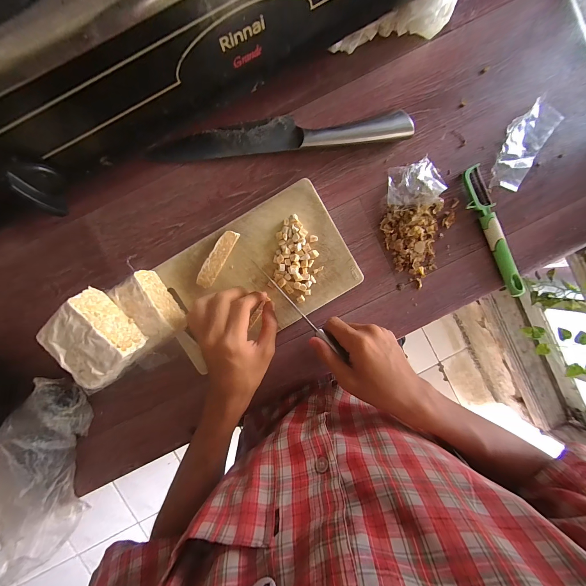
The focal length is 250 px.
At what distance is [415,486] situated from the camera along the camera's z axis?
19.0cm

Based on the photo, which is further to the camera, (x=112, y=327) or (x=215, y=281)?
(x=215, y=281)

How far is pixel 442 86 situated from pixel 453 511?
1.427 ft

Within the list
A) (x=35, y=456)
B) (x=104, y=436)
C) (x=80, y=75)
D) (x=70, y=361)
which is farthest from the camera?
(x=104, y=436)

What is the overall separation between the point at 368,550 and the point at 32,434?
0.354m

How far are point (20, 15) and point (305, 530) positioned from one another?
14.99 inches

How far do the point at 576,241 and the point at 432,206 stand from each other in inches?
7.77

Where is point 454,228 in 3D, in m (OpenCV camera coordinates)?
(0.208, -0.084, 0.323)

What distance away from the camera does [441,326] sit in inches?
43.14

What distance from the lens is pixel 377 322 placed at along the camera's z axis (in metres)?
0.334

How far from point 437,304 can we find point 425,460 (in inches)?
7.50

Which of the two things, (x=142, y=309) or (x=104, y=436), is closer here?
(x=142, y=309)

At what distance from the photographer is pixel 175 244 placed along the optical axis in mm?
323

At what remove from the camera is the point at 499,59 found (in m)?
0.310

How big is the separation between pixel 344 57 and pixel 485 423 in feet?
1.533

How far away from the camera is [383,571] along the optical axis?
14.5 cm

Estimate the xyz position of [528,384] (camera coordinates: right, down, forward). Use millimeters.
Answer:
(841, 327, 898)

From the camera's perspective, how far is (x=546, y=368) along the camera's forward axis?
87.5cm

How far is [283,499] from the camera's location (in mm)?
206

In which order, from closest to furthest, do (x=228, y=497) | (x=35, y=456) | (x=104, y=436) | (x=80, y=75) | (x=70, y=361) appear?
1. (x=80, y=75)
2. (x=228, y=497)
3. (x=70, y=361)
4. (x=35, y=456)
5. (x=104, y=436)

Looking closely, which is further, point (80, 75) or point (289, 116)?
point (289, 116)

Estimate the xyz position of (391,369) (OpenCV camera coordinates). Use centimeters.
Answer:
(10.0, 7.8, 25.6)

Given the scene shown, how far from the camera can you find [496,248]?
32.0 cm
